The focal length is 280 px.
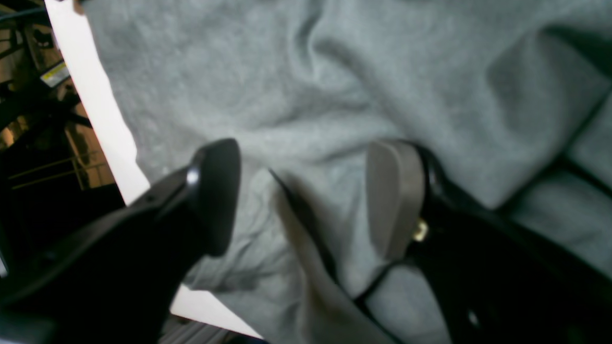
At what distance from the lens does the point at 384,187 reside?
85 millimetres

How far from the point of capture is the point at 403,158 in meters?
0.075

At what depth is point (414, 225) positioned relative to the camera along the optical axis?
7.6 centimetres

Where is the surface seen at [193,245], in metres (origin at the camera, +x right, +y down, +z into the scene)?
(-0.033, 0.022, 0.082)

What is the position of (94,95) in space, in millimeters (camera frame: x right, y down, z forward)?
(-189, -68, 252)

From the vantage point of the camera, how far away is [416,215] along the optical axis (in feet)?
0.245

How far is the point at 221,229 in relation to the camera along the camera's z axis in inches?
3.68

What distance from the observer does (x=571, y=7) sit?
6.7 centimetres

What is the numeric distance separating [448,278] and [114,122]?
269mm

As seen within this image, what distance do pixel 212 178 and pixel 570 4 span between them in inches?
4.06

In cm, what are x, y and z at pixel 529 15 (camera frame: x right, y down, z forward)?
(5.7, -4.0, 7.2)

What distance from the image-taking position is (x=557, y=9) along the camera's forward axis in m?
0.069

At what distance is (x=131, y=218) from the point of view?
0.206ft

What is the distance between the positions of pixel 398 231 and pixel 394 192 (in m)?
0.011

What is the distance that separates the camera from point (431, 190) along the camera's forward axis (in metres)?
0.073
